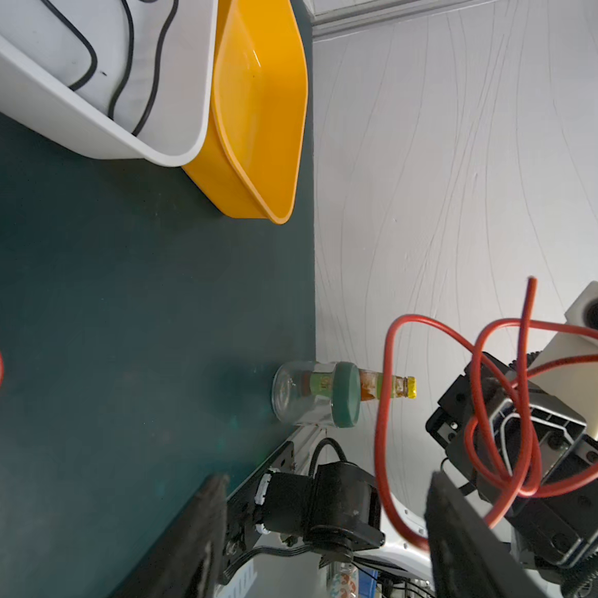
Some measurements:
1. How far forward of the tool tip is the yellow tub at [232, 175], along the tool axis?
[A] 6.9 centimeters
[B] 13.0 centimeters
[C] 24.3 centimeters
C
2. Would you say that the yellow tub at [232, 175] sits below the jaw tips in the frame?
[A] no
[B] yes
A
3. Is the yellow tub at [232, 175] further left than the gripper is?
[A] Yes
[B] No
A
